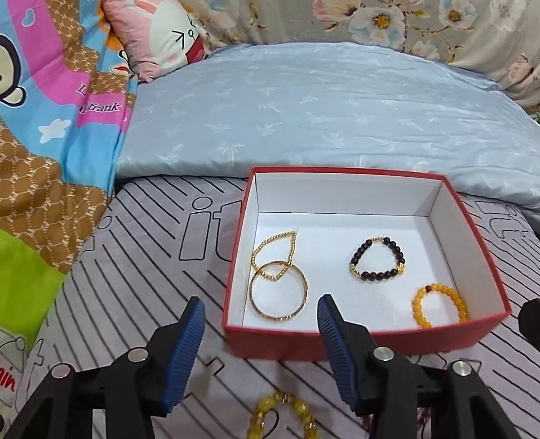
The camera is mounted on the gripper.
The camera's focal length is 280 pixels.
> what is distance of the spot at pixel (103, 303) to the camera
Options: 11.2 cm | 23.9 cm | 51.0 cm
23.9 cm
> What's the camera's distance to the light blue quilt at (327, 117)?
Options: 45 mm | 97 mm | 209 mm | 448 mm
448 mm
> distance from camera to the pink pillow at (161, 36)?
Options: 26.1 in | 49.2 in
26.1 in
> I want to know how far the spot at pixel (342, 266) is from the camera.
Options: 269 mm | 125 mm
269 mm
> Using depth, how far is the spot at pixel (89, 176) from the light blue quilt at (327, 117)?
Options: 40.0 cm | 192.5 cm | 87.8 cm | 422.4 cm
40.0 cm
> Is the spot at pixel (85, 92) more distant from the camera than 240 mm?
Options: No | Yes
Yes
